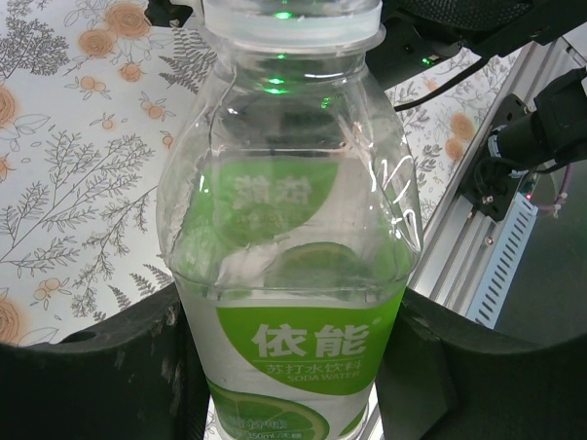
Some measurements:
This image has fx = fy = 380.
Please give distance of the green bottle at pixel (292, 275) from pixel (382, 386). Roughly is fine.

About 6cm.

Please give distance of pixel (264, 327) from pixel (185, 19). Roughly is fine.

About 22cm.

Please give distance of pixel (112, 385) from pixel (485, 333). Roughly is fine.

About 7cm.

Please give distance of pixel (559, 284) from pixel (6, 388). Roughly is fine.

About 59cm.

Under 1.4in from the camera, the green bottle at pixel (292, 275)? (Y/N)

N

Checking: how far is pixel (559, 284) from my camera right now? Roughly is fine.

Around 49cm.

